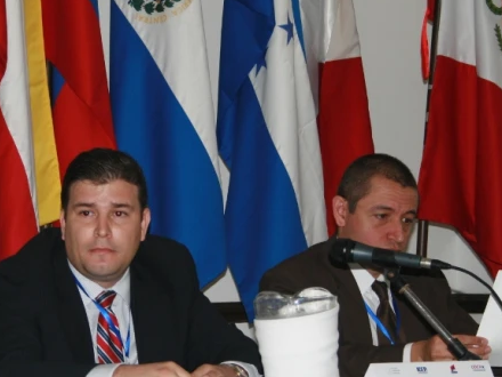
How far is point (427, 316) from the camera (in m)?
2.48
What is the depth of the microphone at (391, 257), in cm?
231.6
